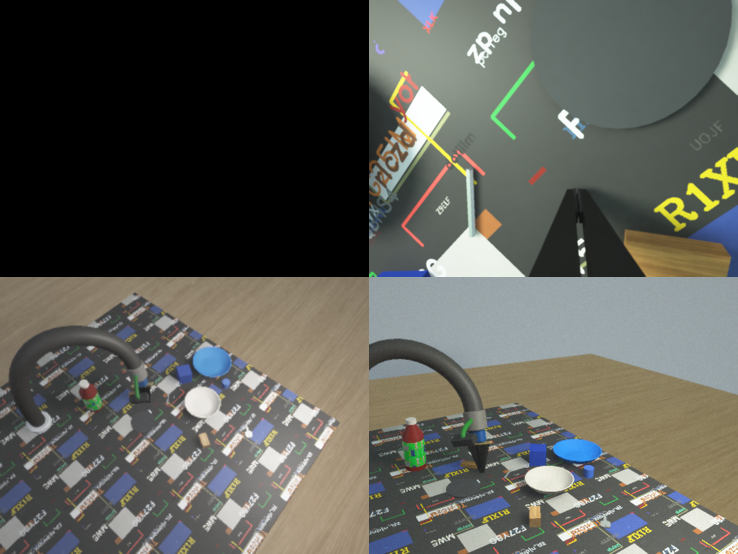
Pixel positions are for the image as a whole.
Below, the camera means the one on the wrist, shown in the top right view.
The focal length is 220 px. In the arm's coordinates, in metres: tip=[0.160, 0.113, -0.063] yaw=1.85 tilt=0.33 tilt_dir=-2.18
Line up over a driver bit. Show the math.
Driver bit: at (470, 202)
Where the gripper would land: (576, 190)
Error right in the picture: about -0.076 m
Error up in the picture: about -0.014 m
Picture right, in the arm's axes = (cos(yaw), sin(yaw)) = (cos(1.85), sin(1.85)) = (-0.276, 0.961)
Picture up, in the arm's axes = (-sin(yaw), cos(yaw)) = (-0.961, -0.276)
Move = error right * picture right + error up * picture up = -0.076 * (-0.276, 0.961) + (-0.014) * (-0.961, -0.276) = (0.034, -0.069) m
Goal = tip + move = (0.160, 0.113) + (0.034, -0.069) = (0.194, 0.044) m
Distance to move = sqrt(0.034^2 + (-0.069)^2) = 0.077 m
Lined up before the move (within 0.02 m)? 0.077 >= 0.02, so no
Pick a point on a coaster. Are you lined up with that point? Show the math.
Coaster: at (627, 55)
Where the gripper would land: (576, 190)
Error right in the picture: about 0.026 m
Error up in the picture: about 0.081 m
Picture right, in the arm's axes = (cos(yaw), sin(yaw)) = (cos(1.85), sin(1.85)) = (-0.276, 0.961)
Picture up, in the arm's axes = (-sin(yaw), cos(yaw)) = (-0.961, -0.276)
Move = error right * picture right + error up * picture up = 0.026 * (-0.276, 0.961) + 0.081 * (-0.961, -0.276) = (-0.085, 0.003) m
Goal = tip + move = (0.160, 0.113) + (-0.085, 0.003) = (0.075, 0.116) m
Distance to move = sqrt((-0.085)^2 + 0.003^2) = 0.085 m
Lined up (within 0.02 m)? 0.085 >= 0.02, so no
